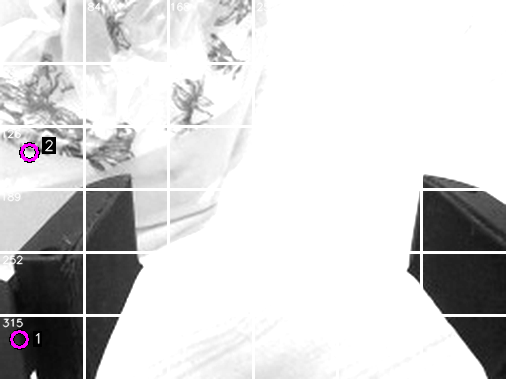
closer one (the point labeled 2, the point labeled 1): the point labeled 1
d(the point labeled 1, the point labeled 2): 9 centimetres
